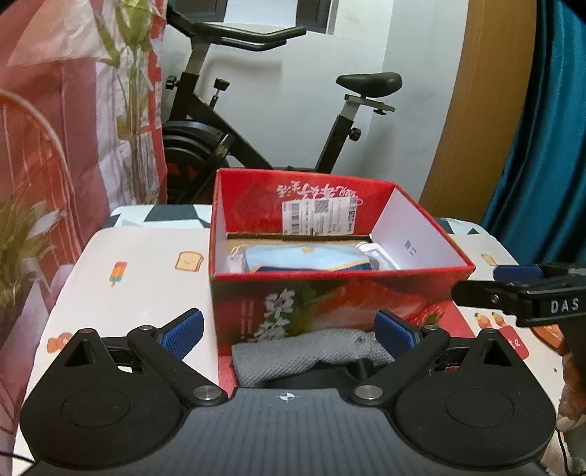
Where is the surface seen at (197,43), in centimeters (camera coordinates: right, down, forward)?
(-29.5, -66.6, 67.5)

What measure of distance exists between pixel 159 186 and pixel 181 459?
83.2 cm

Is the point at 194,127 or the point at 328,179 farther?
the point at 194,127

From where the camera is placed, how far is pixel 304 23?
98.0 centimetres

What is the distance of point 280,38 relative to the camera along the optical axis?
56.2cm

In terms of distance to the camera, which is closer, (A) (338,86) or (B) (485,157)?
(B) (485,157)

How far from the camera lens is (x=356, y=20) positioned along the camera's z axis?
2.917 feet

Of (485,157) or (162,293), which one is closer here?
(162,293)

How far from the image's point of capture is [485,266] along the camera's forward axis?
514 millimetres

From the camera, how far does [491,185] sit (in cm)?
80.1

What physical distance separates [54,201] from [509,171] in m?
1.292

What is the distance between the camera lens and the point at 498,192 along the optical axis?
0.821 meters

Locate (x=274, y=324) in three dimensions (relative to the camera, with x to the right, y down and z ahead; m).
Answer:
(-0.014, 0.076, 0.265)

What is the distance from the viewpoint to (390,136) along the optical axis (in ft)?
3.478

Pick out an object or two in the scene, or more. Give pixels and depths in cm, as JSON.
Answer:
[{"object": "grey knit cloth", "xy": [307, 351], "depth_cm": 25.1}, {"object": "red box", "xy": [329, 297], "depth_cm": 25.3}, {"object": "counter", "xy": [146, 264], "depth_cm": 38.7}]

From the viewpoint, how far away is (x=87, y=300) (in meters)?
0.306

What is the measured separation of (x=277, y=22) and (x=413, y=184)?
95.4 centimetres

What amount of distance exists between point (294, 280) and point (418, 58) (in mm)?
1053
